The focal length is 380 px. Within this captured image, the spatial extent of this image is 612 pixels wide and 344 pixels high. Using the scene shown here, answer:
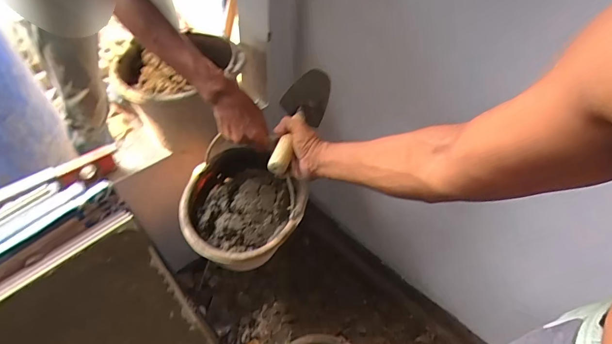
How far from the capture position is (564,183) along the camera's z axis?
31.7cm

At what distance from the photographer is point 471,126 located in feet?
1.193

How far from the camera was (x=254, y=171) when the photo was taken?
870mm

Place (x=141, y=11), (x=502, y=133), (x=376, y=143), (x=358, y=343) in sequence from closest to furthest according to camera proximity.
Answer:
(x=502, y=133), (x=376, y=143), (x=141, y=11), (x=358, y=343)

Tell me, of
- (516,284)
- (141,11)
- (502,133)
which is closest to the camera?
(502,133)

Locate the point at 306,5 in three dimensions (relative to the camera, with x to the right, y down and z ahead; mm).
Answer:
(1, -347, 790)

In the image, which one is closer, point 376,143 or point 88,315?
point 376,143

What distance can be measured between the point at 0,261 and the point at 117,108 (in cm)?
82.5

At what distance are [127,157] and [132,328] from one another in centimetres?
38.0

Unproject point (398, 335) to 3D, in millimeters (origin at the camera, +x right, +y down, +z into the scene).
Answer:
(281, 497, 1151)

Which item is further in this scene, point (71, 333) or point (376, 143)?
point (71, 333)

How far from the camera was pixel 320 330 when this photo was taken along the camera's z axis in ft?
3.706

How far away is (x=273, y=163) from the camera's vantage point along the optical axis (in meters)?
0.613

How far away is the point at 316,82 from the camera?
0.795 meters

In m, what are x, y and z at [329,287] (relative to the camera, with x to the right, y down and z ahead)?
(0.074, 0.369, 1.215)

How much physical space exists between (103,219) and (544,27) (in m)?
0.762

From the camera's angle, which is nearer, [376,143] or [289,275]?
[376,143]

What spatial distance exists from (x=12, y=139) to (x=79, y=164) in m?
0.403

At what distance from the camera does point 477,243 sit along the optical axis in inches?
35.26

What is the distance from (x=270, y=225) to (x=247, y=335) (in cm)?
44.9

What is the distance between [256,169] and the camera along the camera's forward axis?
87.4cm

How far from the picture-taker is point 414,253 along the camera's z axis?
39.24 inches

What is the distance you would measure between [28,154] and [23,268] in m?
0.548
